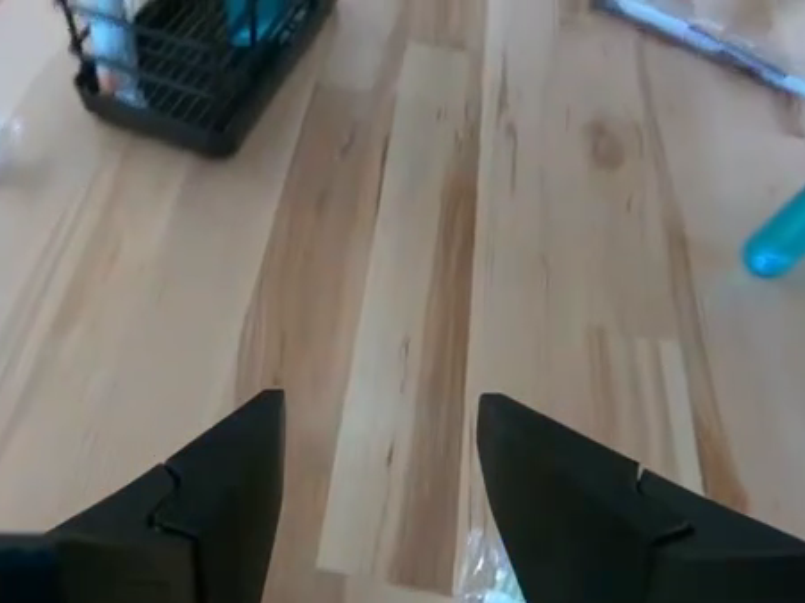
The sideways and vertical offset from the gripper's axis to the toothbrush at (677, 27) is 19.4 centimetres right and 10.6 centimetres up.
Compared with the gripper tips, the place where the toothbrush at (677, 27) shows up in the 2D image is higher.
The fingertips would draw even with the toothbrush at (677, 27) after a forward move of 28.2 centimetres.
